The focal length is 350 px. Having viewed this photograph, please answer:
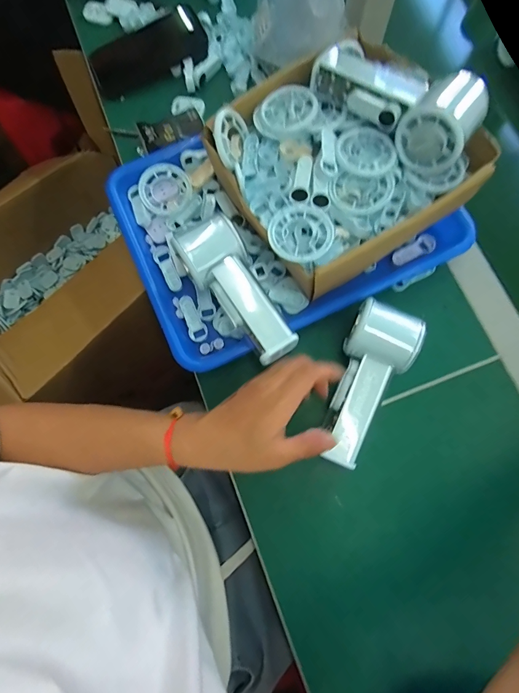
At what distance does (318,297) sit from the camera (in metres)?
0.37

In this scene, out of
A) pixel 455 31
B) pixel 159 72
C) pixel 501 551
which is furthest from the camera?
pixel 455 31

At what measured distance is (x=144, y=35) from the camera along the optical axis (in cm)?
45.1

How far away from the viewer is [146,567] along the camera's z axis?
0.935 feet

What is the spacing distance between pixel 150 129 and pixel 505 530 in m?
0.58

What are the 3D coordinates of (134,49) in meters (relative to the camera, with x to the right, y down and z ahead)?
(-0.161, -0.384, 0.456)

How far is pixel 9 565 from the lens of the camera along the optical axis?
203 mm

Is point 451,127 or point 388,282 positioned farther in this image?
point 388,282

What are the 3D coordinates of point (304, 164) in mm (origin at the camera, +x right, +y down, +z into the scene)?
(42, -171, 330)

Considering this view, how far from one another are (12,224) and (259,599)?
29.99 inches

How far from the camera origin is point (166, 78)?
447mm

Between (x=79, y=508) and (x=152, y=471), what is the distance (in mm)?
125

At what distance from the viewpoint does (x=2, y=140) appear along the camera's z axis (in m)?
1.20

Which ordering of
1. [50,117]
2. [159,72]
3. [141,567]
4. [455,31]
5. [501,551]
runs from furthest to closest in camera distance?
1. [50,117]
2. [455,31]
3. [159,72]
4. [501,551]
5. [141,567]

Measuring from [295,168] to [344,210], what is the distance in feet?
0.20

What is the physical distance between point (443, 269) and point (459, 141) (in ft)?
0.41

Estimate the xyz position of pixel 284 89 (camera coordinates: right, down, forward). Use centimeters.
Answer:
(2.4, -25.2, 34.7)

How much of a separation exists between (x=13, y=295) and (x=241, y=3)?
68.6 cm

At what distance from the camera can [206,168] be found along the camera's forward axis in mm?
403

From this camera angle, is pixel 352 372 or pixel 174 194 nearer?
pixel 352 372

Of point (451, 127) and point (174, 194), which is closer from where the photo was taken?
point (451, 127)

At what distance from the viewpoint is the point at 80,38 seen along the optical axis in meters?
0.50

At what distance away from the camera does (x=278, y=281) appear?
377mm
